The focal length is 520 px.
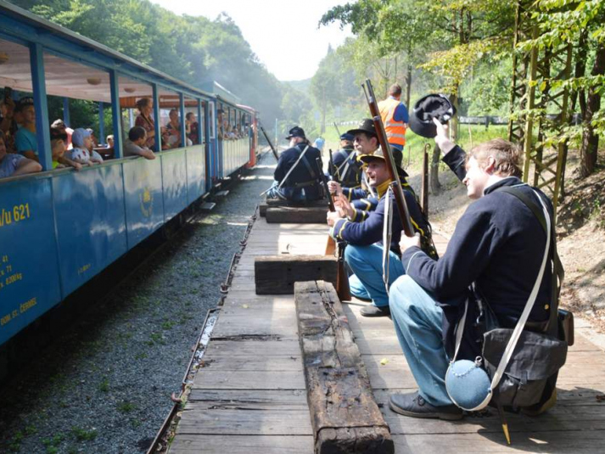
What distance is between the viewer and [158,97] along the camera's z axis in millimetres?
8146

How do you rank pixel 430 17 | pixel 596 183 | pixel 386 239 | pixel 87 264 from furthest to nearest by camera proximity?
1. pixel 430 17
2. pixel 596 183
3. pixel 87 264
4. pixel 386 239

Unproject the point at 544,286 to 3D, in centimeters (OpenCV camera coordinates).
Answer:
(108, 27, 236)

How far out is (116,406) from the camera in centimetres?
403

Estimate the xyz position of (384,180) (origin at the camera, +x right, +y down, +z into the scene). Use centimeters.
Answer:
(64, -36, 409)

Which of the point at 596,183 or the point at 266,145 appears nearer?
the point at 596,183

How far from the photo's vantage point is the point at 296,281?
4726 millimetres

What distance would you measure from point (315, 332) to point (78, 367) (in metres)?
2.57

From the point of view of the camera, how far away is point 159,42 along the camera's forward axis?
5466 cm

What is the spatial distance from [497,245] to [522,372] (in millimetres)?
578

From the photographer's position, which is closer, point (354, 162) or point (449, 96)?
point (354, 162)

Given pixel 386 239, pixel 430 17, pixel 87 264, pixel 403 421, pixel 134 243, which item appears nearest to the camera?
pixel 403 421

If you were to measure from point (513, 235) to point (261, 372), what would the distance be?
174 cm

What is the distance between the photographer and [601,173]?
9059 mm

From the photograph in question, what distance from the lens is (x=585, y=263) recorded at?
688 cm

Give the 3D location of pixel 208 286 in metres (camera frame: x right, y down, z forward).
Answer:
(-1.28, 0.81, 7.10)

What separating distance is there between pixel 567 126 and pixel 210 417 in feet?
21.4

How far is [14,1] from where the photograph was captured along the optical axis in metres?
28.6

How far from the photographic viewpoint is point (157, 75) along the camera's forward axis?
7870mm

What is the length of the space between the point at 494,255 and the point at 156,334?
4.01 meters

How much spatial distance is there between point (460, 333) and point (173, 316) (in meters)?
4.21

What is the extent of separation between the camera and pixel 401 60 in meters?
37.3

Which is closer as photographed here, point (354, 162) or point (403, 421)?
point (403, 421)
